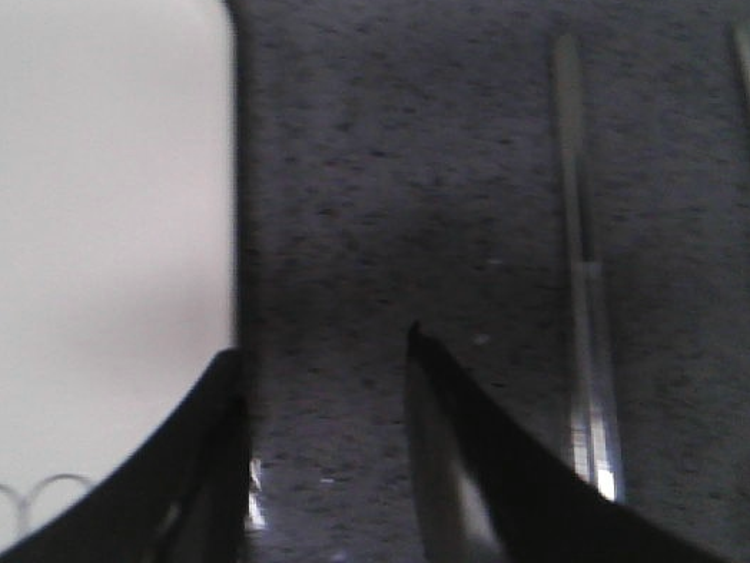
1. which direction should the robot hand go, and how much, to face the white plate at 47,103 straight on
Left by 9 cm / up by 2 cm.
2. how far is the white plate at 47,103 in front of gripper along the direction its pointing
12 cm.
